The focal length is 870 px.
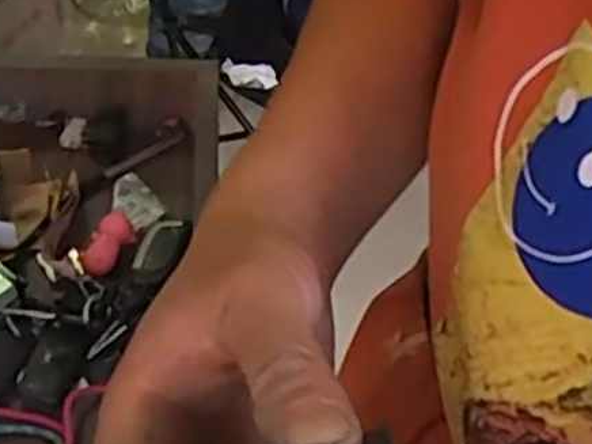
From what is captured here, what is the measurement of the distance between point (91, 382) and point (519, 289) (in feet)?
1.389

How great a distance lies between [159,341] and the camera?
24.8 centimetres

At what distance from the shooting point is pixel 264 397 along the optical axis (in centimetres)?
21.3

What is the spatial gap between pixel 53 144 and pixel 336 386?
0.553m

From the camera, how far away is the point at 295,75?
0.342 metres

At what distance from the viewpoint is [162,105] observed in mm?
737

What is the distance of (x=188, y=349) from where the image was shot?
249 mm

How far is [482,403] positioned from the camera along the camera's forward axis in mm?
251

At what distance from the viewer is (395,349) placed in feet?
1.264

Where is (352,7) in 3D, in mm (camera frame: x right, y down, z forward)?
(23, -89, 356)

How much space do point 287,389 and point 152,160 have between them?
1.734 ft

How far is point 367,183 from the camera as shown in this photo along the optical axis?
0.338m

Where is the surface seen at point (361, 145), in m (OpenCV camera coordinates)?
(0.024, -0.029, 0.331)

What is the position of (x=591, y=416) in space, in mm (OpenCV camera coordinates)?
(69, 45, 220)

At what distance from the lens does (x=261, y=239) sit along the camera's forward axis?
263 mm

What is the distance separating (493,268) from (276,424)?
0.073m
